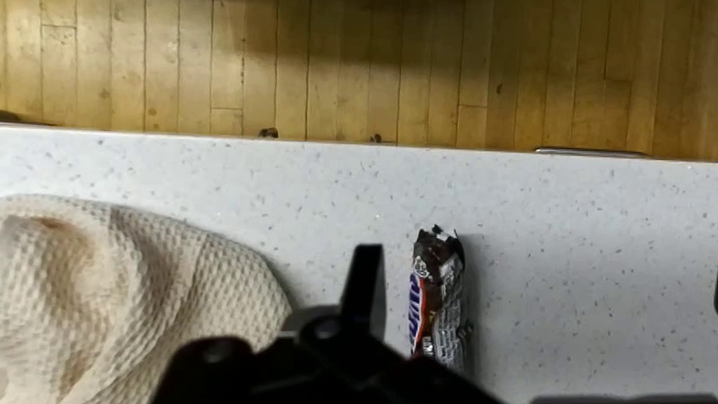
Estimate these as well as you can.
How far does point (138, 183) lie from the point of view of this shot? 13.3 inches
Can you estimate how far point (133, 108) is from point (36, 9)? 8.7 inches
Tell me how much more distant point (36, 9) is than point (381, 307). 38.7 inches
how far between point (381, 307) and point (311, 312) 0.9 inches
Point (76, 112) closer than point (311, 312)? no
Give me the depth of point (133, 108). 44.8 inches
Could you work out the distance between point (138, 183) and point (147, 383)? 4.0 inches
